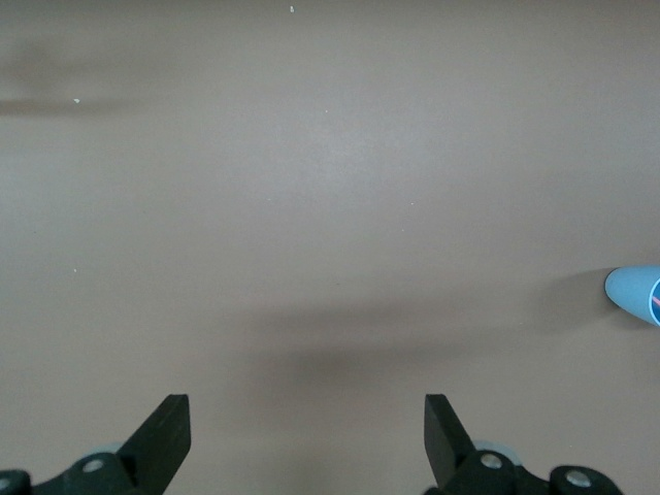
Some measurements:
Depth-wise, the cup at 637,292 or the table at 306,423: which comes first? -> That's the cup.
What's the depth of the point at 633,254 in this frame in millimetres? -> The depth is 553 mm.
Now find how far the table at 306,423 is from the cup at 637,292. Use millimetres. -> 478 mm or so.
